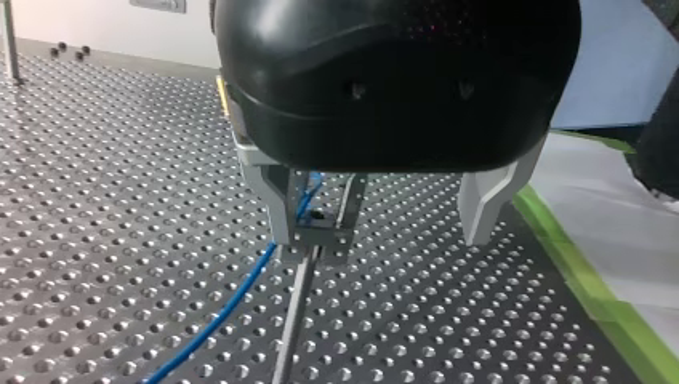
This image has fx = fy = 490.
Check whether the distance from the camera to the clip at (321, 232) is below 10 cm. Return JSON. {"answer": false}
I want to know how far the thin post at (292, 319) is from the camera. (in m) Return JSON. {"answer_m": 0.227}
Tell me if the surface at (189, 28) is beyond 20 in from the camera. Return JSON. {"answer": true}
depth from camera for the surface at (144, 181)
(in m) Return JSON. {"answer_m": 0.419}
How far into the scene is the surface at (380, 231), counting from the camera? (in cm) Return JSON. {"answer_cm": 43.1}
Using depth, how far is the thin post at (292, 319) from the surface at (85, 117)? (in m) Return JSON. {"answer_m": 0.388}
